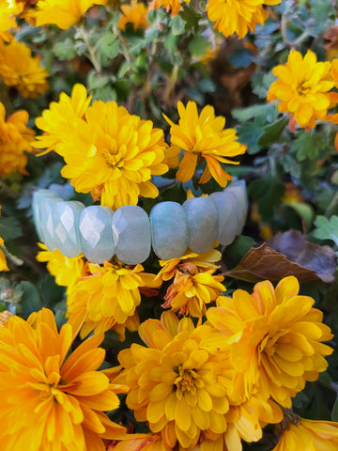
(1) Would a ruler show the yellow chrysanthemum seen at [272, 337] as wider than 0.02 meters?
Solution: yes
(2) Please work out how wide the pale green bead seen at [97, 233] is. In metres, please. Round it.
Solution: 0.01 meters
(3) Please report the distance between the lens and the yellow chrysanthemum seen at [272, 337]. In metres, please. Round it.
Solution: 0.18 meters
